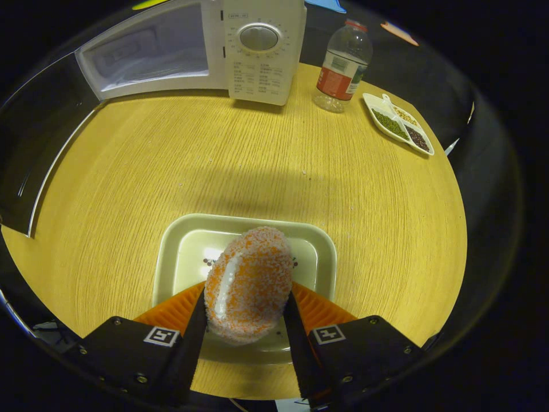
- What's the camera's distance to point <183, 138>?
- approx. 196 mm
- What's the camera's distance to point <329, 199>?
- approx. 188 mm
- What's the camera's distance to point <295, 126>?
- approx. 229 mm
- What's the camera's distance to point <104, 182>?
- approx. 154 mm
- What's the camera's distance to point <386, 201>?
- approx. 199 mm
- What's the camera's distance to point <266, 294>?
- approx. 102 mm
